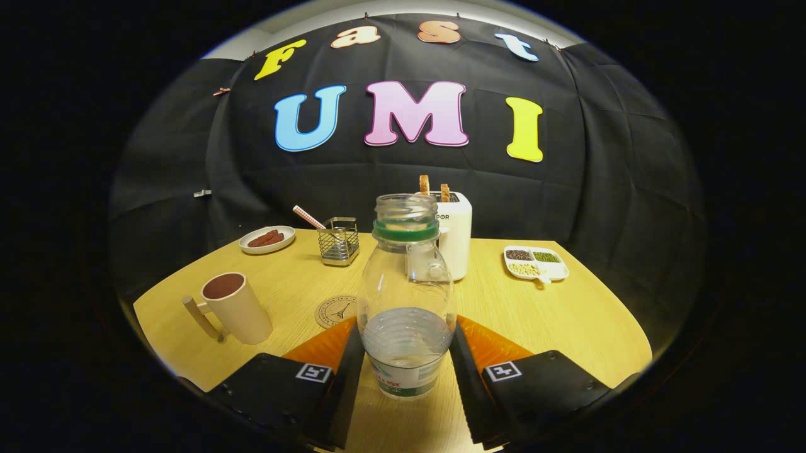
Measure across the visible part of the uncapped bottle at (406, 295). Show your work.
Real size ~ 4.8 cm
Edges: (361, 295), (453, 295)
Size in pixels = 453 - 361 = 92 px
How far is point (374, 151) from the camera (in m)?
0.633
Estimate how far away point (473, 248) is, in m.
0.529
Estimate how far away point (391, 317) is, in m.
0.093
